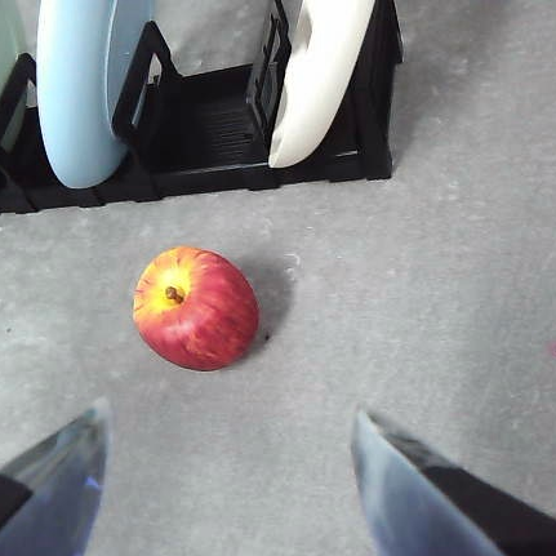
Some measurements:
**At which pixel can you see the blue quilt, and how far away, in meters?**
Not in view.

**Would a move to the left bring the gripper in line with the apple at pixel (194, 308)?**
Yes.

